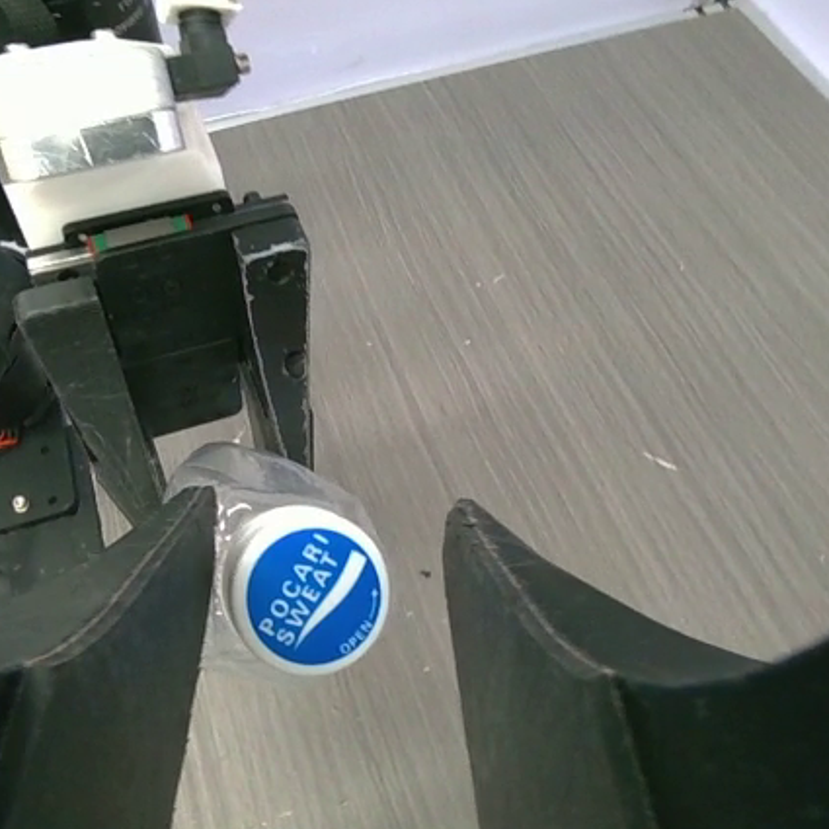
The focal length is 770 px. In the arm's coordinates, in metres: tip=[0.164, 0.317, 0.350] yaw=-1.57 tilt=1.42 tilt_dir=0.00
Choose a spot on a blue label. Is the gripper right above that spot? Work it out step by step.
Blue label: at (313, 592)
Going straight down, the gripper lands at: (351, 753)
Gap right in the image ≈ -0.002 m
Gap up in the image ≈ -0.020 m (measured in the arm's xy plane; from this camera angle, the point appears above the landing spot)
Image right, in the arm's axes = (cos(yaw), sin(yaw)) = (cos(-1.57), sin(-1.57)) = (0.001, -1.000)
Image up, in the arm's axes = (-sin(yaw), cos(yaw)) = (1.000, 0.001)
Move = gap right × image right + gap up × image up = -0.002 × (0.001, -1.000) + (-0.020) × (1.000, 0.001) = (-0.020, 0.002) m
New position = tip + move = (0.164, 0.317) + (-0.020, 0.002) = (0.144, 0.319) m
Length of the move = √((-0.020)² + 0.002²) = 0.02010 m
Lined up (within 0.02 m)? 0.02010 ≥ 0.02, so no
